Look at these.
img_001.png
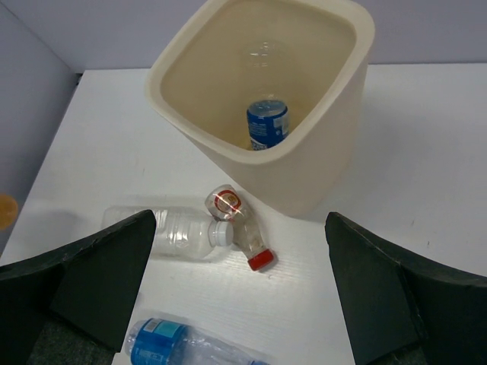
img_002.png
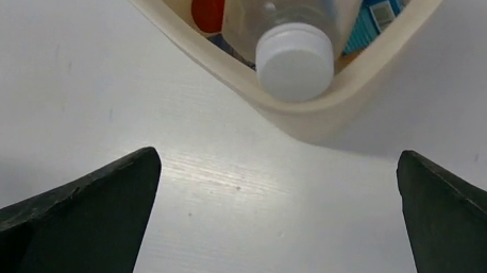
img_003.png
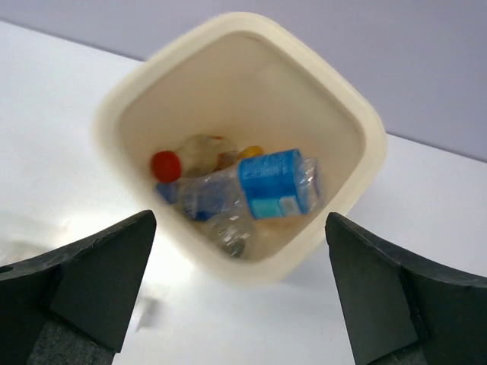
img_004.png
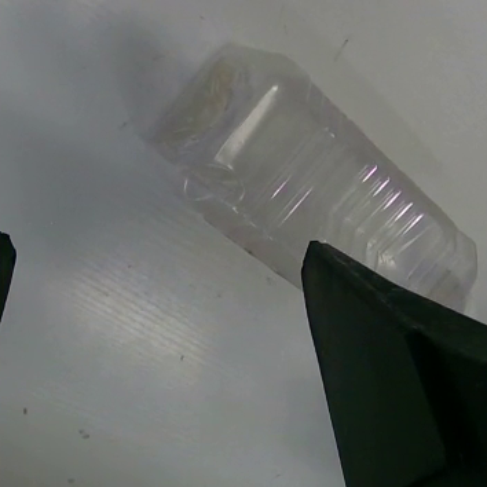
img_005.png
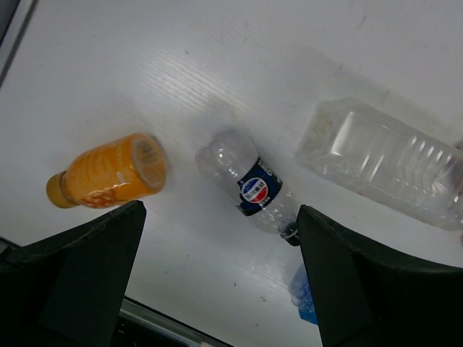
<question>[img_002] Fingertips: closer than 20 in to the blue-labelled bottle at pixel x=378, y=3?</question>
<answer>yes</answer>
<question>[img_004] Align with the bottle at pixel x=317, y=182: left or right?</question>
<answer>Easy: right.</answer>
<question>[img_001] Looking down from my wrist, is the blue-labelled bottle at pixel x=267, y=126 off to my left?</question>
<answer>no</answer>
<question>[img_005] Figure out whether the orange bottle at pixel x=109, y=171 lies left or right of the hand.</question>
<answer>My answer: left.</answer>
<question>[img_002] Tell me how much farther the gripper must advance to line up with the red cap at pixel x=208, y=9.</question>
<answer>Roughly 9 in.</answer>
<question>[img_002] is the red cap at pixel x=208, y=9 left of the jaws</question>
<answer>yes</answer>
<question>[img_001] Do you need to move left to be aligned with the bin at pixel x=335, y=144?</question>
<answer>no</answer>
